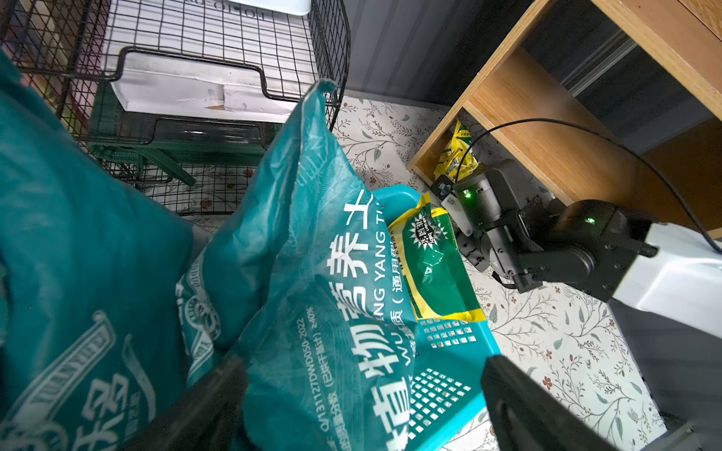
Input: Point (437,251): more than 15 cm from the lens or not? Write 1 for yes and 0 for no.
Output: 1
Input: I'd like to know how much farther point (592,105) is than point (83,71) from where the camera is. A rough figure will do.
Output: 40 cm
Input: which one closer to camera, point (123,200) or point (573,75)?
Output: point (123,200)
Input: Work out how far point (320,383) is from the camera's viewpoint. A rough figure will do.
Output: 13 cm
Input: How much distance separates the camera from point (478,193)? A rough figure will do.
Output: 28 cm
